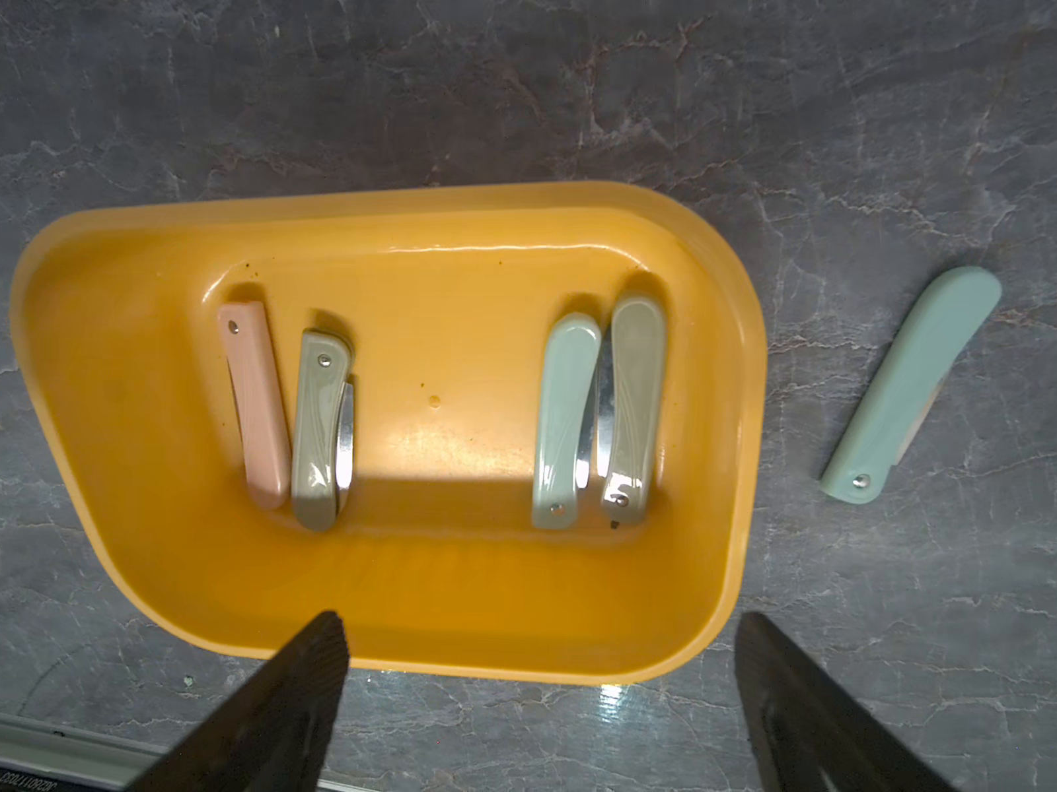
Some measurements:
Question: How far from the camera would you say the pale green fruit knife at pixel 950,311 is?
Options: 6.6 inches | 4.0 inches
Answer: 6.6 inches

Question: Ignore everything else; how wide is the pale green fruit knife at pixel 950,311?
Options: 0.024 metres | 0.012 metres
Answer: 0.024 metres

